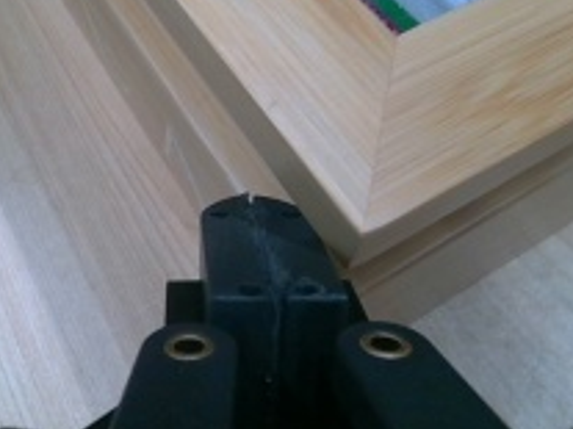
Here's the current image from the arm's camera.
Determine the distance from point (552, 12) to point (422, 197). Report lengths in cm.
3.9 centimeters.
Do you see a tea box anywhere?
Yes.
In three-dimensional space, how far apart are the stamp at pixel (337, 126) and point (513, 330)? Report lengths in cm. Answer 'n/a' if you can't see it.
n/a
